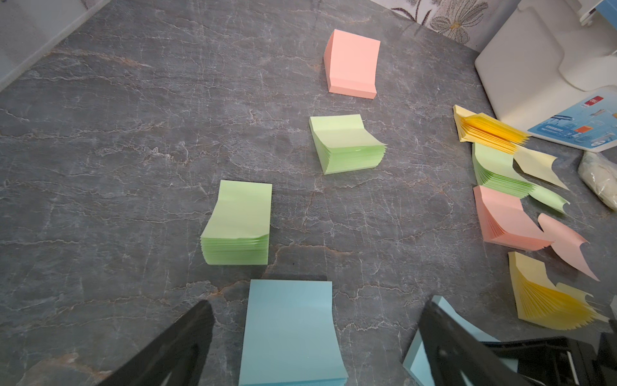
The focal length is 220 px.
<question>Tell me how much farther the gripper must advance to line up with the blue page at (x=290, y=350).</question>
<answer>To be level with the blue page at (x=290, y=350), the gripper must still advance 0.034 m.</answer>
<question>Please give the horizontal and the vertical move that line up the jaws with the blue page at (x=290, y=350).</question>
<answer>For the TCP to aim directly at the blue page at (x=290, y=350), the required in-plane correction is 0.018 m left and 0.089 m down.</answer>
